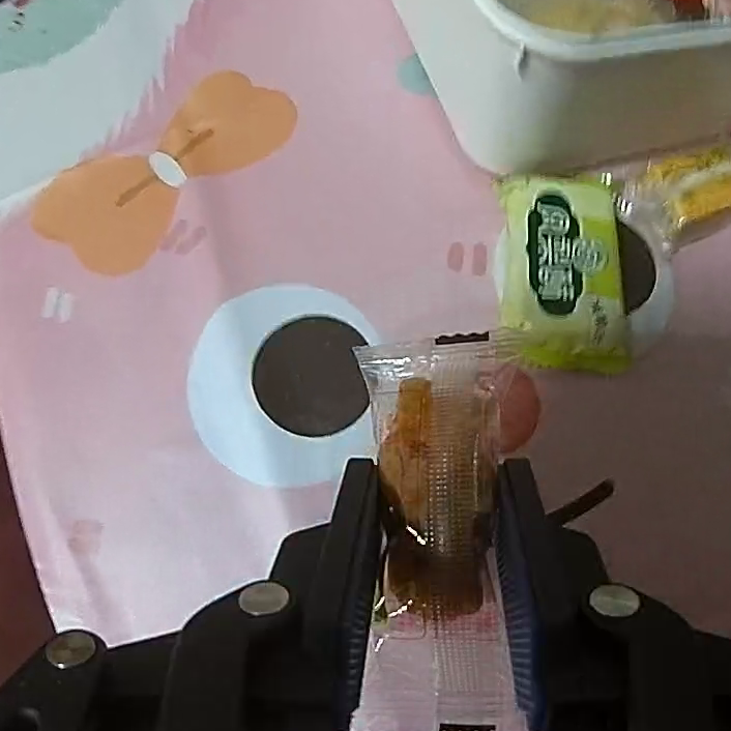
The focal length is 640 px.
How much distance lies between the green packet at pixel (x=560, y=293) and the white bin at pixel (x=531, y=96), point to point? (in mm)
Around 65 millimeters
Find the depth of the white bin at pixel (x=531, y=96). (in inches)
Around 7.0 inches
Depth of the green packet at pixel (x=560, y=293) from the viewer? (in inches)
Around 8.1 inches
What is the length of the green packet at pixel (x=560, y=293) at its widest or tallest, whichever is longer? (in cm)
Around 6.6 centimeters
